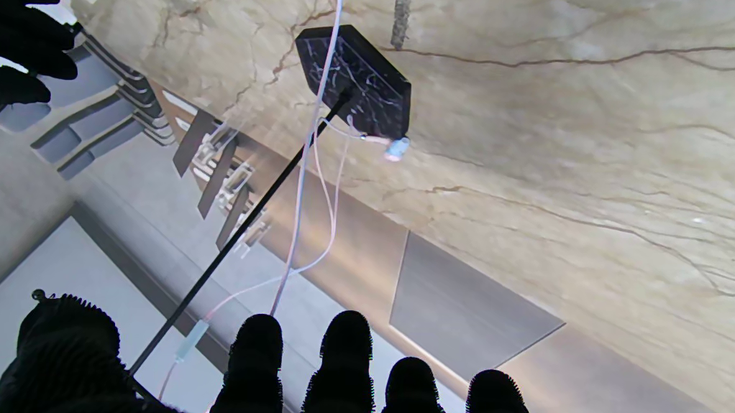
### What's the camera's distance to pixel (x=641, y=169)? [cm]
20.2

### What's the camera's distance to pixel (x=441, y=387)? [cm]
44.5

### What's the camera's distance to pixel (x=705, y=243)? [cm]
21.5

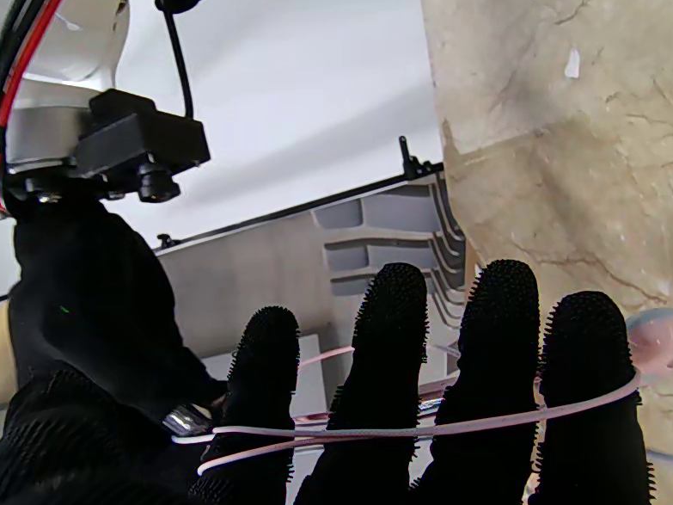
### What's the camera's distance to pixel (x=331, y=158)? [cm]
165.3

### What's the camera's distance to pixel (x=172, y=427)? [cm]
18.6

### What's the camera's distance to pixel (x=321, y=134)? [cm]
160.0

